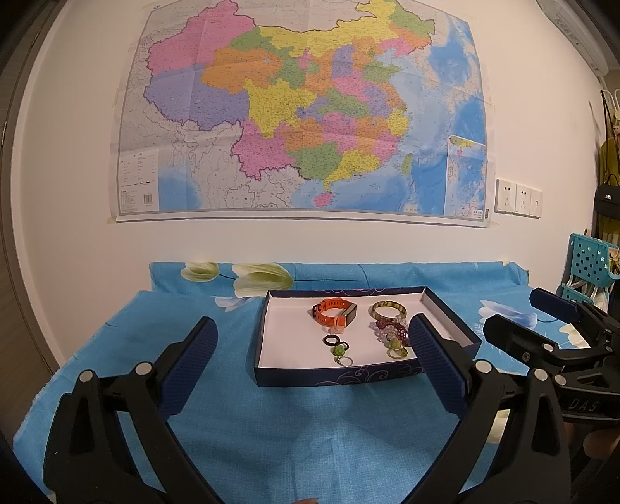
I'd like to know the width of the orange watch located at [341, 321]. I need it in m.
approx. 0.067 m

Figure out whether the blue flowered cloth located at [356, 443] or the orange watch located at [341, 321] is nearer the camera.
the blue flowered cloth

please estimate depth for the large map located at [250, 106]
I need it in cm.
approx. 39.7 cm

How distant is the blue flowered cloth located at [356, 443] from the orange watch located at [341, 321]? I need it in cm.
approx. 19.2 cm

